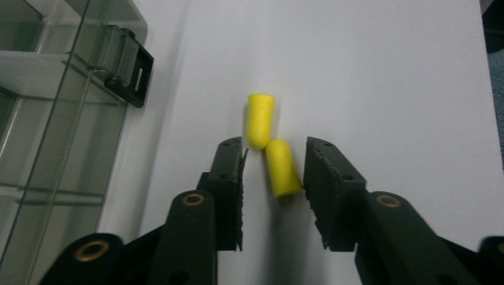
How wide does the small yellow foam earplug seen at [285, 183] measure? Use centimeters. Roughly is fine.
about 1 cm
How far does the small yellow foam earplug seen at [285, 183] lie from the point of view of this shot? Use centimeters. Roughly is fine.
about 9 cm
